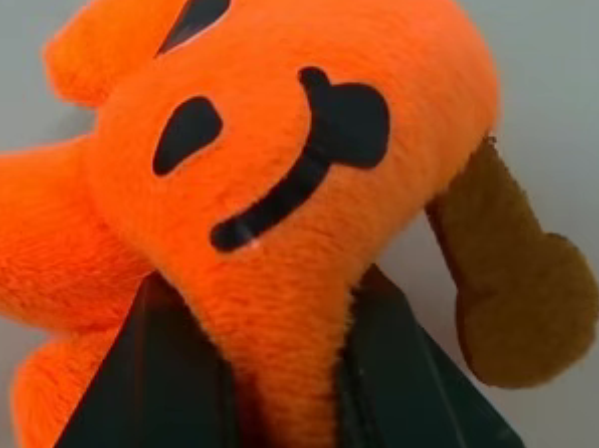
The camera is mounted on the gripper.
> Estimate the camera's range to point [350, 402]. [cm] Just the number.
6.8
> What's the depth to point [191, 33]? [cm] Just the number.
10.1
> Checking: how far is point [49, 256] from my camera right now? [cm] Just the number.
9.8
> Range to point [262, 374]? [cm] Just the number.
7.1
